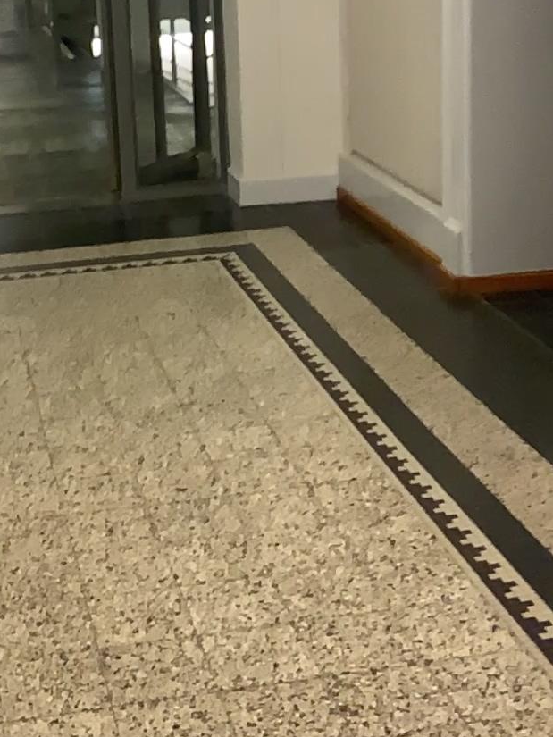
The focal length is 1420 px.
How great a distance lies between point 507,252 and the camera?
16.3 ft

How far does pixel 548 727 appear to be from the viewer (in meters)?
2.63

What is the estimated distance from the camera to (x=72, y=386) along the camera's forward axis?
4215 mm

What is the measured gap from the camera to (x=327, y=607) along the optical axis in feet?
9.90

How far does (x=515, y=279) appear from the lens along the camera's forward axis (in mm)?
4977

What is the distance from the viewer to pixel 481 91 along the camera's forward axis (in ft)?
15.5

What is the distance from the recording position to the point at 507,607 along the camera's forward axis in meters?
3.00

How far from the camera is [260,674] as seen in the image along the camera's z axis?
2783mm
